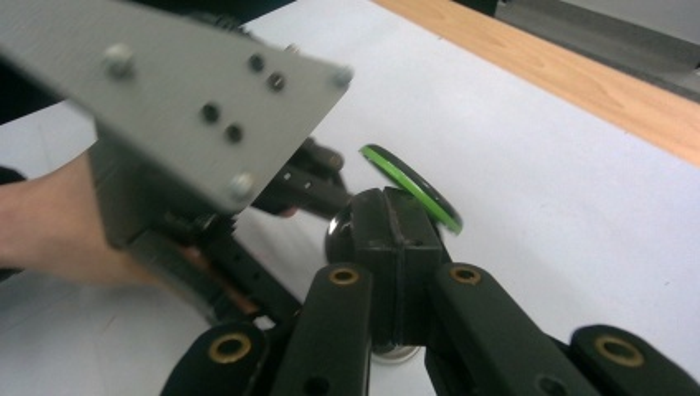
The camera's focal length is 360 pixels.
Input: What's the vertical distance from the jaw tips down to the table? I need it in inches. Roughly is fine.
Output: 5 inches
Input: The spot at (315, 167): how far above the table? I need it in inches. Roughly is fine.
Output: 3 inches
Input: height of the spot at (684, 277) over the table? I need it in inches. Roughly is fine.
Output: 0 inches
